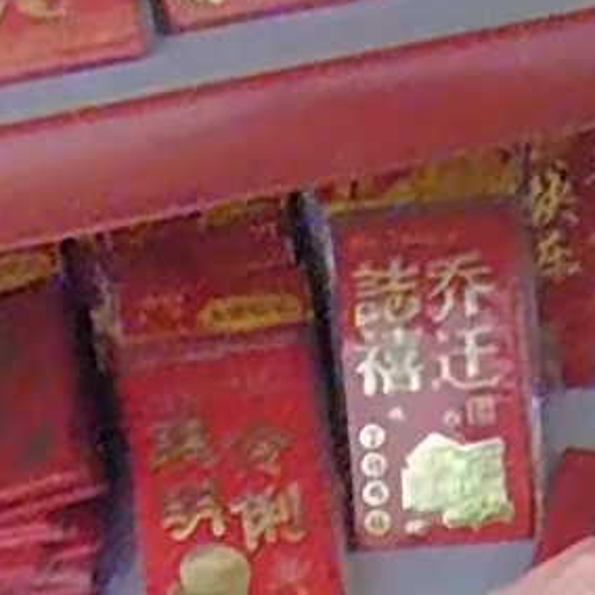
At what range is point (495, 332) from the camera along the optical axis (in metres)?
0.65

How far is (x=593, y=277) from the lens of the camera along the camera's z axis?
0.72 meters

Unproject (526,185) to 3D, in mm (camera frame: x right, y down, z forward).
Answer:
(125, -61, 710)

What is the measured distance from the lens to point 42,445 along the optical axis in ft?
2.07

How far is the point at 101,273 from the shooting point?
0.67 m

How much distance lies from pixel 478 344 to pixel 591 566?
13.72 inches

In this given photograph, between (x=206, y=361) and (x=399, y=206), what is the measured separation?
0.408ft

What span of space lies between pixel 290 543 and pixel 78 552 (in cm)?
9.8

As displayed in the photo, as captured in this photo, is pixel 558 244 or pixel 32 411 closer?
pixel 32 411

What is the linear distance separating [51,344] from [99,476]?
6.8 cm

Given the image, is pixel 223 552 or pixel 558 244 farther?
pixel 558 244

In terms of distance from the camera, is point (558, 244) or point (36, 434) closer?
point (36, 434)

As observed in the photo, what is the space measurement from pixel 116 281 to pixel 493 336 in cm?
19.3

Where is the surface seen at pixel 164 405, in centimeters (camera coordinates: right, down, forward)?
(-6.5, 5.3, 65.0)

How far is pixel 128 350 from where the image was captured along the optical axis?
661 millimetres

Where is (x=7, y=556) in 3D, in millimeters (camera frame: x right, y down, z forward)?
(-135, 120, 621)

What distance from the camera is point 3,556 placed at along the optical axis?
62.1 centimetres

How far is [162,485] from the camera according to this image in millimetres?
630

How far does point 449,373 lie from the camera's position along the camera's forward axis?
650mm

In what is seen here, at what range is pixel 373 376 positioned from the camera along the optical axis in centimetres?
65.3

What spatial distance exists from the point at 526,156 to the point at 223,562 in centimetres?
26.5
